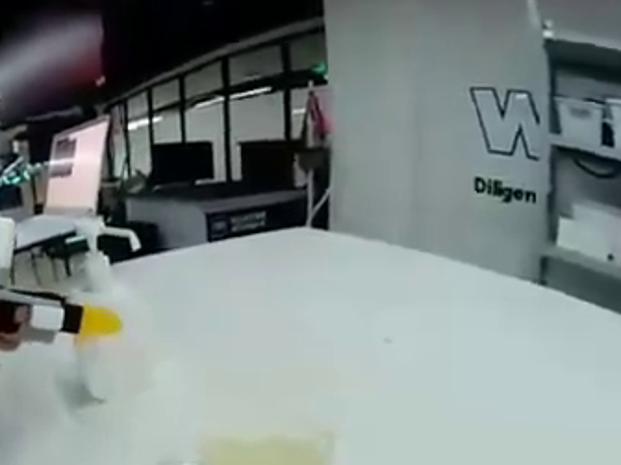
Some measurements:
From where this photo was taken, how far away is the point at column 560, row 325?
The depth is 661 mm.
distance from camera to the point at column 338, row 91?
2989 mm, roughly.
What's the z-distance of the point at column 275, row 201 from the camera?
That's 2898 mm.
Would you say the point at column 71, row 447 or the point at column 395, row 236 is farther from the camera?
The point at column 395, row 236 is further.
